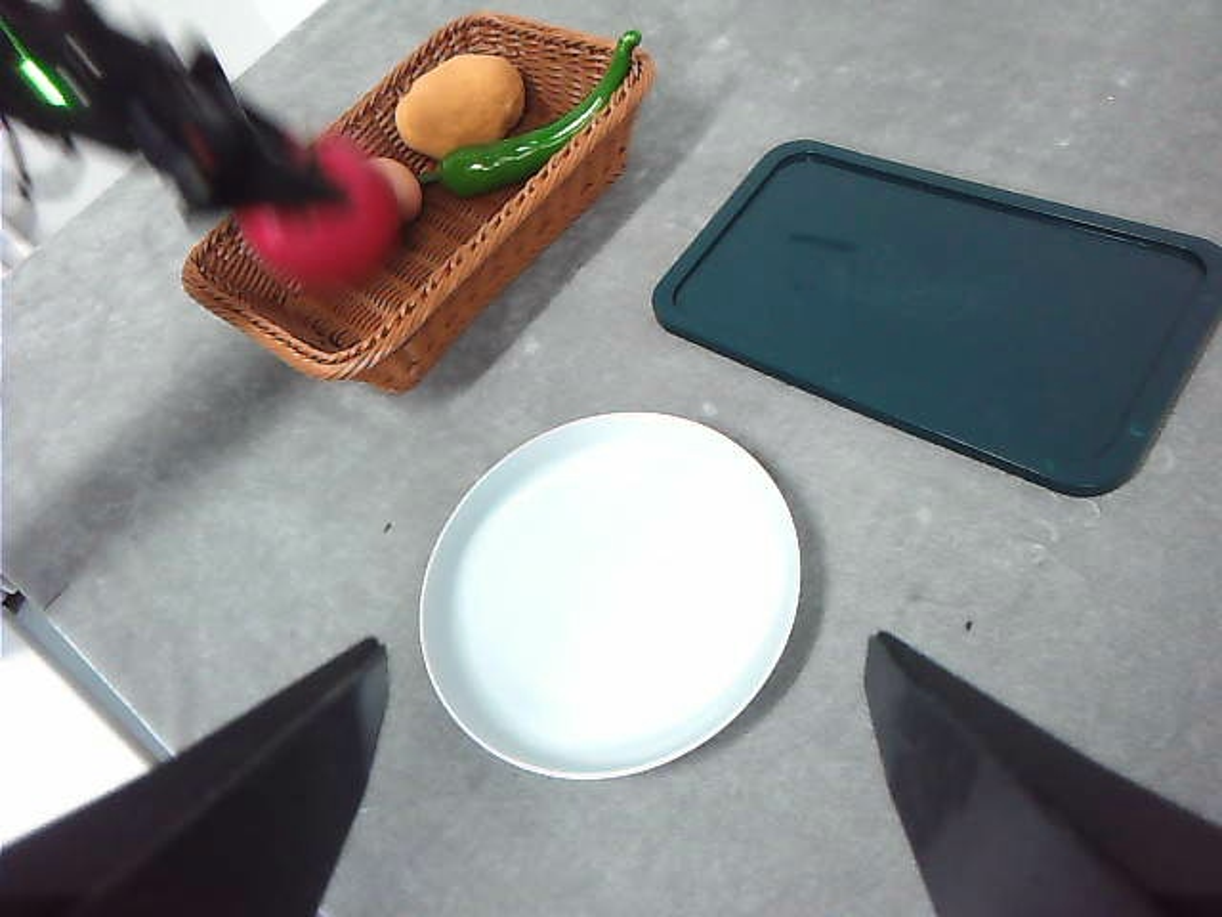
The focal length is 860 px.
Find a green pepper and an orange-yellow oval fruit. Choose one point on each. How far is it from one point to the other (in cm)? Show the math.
Green pepper: pixel (541, 130), depth: about 55.7 cm
Orange-yellow oval fruit: pixel (459, 106), depth: about 57.5 cm
Offset across the image: about 6.1 cm
Depth offset = 57.5 - 55.7 = 1.8 cm
Distance = sqrt(offset across the image^2 + depth offset^2) = sqrt(6.1^2 + 1.8^2) = 6.4 cm
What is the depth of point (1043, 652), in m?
0.36
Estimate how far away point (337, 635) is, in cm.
44.9
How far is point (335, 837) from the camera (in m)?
0.11
